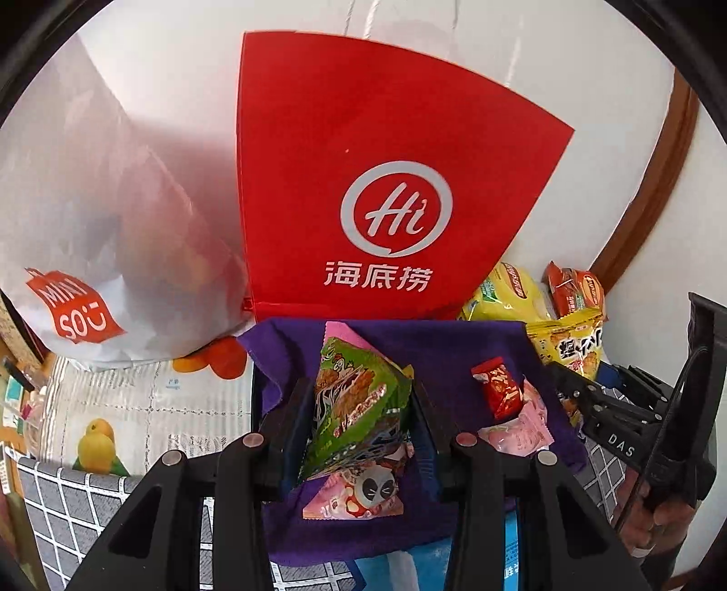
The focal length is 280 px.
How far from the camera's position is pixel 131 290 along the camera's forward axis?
0.474 ft

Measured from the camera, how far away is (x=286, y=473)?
6.7cm

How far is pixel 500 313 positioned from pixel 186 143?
41.4 centimetres

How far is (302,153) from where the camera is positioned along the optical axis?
14.7 centimetres

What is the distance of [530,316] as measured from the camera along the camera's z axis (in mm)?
346

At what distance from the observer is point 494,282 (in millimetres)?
343

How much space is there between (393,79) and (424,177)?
0.239 feet

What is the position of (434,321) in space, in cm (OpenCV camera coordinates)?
(8.2, 0.6, 29.4)

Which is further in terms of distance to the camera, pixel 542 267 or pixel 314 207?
pixel 542 267

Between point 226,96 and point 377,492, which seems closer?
point 377,492

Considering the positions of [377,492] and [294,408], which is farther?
[377,492]

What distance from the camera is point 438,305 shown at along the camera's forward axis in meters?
0.279

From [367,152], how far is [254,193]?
0.078 metres

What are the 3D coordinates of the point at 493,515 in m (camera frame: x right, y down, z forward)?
(0.030, 0.044, 0.045)

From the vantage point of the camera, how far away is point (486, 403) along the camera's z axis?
27.3 centimetres

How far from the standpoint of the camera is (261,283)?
0.229 m

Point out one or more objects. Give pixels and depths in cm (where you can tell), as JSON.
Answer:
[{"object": "purple cloth", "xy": [436, 346], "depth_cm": 30.2}, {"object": "green snack packet", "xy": [352, 409], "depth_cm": 9.1}, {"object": "small red packet", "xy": [500, 391], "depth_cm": 26.5}, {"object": "white Miniso bag", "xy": [91, 227]}, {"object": "pink packet", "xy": [359, 496], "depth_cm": 14.9}]

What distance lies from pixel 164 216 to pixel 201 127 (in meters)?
0.117
